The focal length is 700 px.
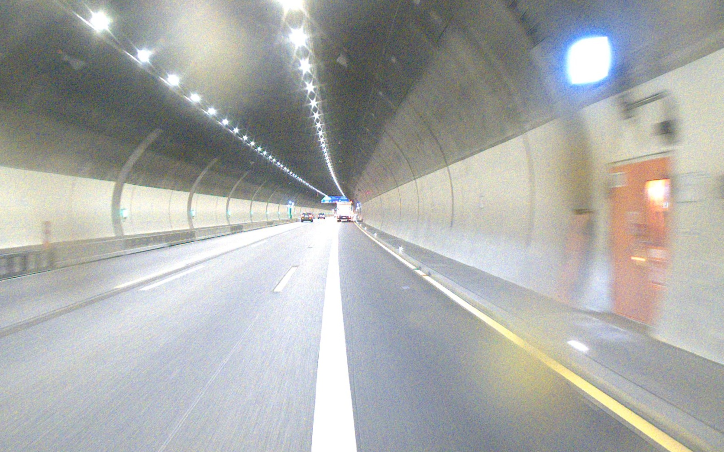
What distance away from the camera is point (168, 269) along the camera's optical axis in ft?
61.6

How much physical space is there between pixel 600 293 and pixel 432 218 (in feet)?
62.1

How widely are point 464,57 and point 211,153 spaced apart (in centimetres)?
4370

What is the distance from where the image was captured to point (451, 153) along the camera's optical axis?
22.7 meters

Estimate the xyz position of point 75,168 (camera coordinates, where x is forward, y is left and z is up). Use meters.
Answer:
(32.87, 13.58, 2.61)

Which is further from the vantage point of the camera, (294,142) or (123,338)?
(294,142)

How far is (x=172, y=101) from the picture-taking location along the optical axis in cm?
3651

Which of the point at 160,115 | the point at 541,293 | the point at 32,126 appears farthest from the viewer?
the point at 160,115

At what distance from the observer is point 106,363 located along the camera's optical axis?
7.08m

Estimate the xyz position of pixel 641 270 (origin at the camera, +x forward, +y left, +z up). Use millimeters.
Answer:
(9386, -3721, -567)

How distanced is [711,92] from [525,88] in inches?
237

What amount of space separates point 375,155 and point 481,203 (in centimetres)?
2673

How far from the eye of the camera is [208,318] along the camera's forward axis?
33.3 feet

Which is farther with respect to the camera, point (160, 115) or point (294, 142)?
point (294, 142)

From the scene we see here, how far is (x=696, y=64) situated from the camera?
7546 mm

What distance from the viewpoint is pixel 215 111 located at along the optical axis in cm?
4339

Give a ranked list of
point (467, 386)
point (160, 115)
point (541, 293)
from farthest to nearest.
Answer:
point (160, 115), point (541, 293), point (467, 386)

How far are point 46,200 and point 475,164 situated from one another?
20.3 meters

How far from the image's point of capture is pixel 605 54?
903 cm

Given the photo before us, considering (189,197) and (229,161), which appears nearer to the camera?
(189,197)

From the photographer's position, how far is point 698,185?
7875 mm

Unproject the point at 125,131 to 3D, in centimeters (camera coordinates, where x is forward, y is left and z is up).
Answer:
(3563, 1214, 464)

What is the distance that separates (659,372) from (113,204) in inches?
1472
